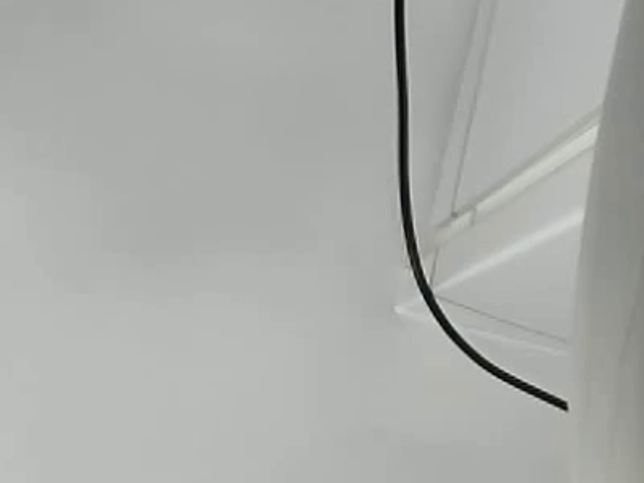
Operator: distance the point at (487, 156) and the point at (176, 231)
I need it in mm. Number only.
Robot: 266
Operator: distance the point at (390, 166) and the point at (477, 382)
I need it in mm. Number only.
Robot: 187
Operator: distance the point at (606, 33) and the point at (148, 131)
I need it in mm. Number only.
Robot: 436
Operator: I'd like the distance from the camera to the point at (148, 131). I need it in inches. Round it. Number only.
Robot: 35
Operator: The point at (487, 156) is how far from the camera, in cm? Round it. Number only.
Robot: 73
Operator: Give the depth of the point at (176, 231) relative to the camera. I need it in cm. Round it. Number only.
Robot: 88
